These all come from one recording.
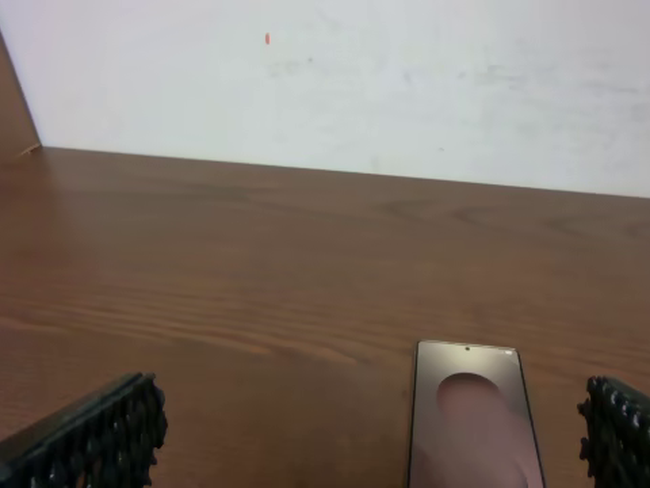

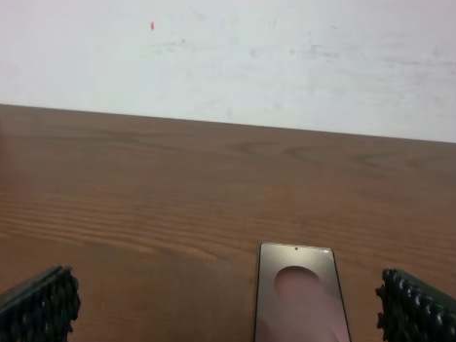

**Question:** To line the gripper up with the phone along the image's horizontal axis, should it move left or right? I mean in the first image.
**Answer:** right

